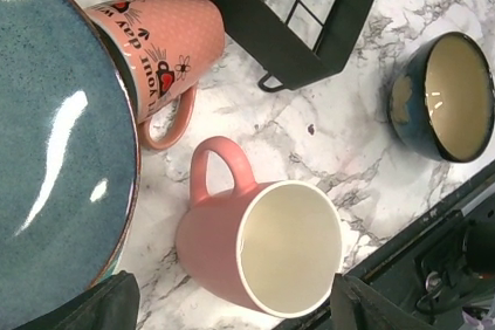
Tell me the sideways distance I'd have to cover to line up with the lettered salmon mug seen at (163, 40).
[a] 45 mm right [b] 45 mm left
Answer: b
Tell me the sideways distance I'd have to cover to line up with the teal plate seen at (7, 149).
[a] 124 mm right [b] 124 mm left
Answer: b
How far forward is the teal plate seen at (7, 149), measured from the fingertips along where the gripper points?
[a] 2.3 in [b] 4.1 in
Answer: b
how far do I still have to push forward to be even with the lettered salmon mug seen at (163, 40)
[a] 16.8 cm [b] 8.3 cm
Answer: a
